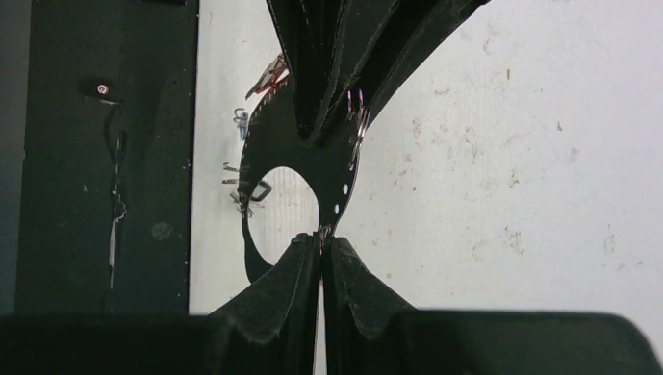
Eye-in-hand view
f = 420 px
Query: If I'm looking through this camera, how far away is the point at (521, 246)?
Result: around 477mm
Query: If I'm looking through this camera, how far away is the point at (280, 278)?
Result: around 98mm
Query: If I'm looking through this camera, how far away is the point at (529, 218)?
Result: around 483mm
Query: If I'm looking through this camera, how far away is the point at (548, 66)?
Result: around 505mm
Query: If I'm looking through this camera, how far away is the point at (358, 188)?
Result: around 423mm
